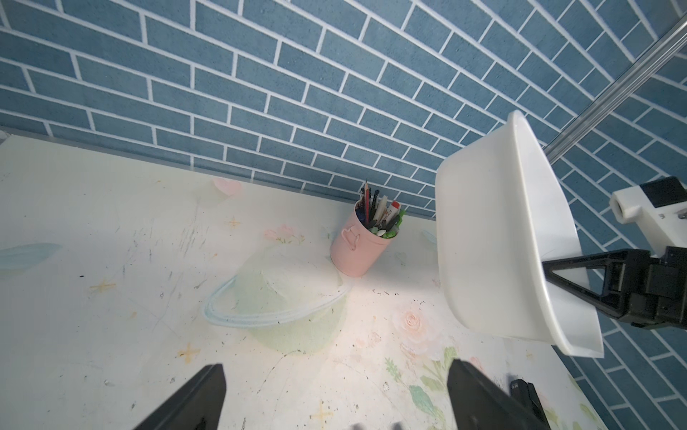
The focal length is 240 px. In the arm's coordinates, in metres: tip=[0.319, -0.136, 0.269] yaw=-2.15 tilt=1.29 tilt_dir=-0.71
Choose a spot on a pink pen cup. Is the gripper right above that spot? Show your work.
Pink pen cup: pixel (358, 244)
Where the gripper would land: below the picture
Gap right in the picture ≈ 0.127 m
Gap up in the picture ≈ 0.255 m
Picture right, in the arm's axes = (cos(yaw), sin(yaw)) = (cos(-2.15), sin(-2.15)) = (-0.547, -0.837)
Picture up, in the arm's axes = (-sin(yaw), cos(yaw)) = (0.837, -0.547)
Move = gap right · picture right + gap up · picture up = 0.127 · (-0.547, -0.837) + 0.255 · (0.837, -0.547) = (0.144, -0.246) m
New position = tip + move = (0.319, -0.136) + (0.144, -0.246) = (0.463, -0.382) m
Distance to move = √(0.144² + (-0.246)²) = 0.285 m
Lined up (within 0.02 m)? 0.285 ≥ 0.02, so no
